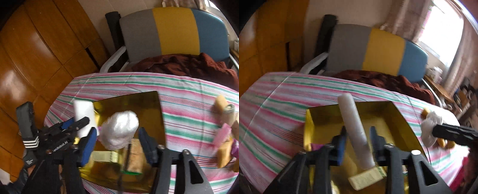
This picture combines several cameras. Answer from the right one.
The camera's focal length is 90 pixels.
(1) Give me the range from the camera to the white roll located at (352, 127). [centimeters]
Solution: Approximately 10.2 centimeters
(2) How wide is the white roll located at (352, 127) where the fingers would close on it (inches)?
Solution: Approximately 0.8 inches
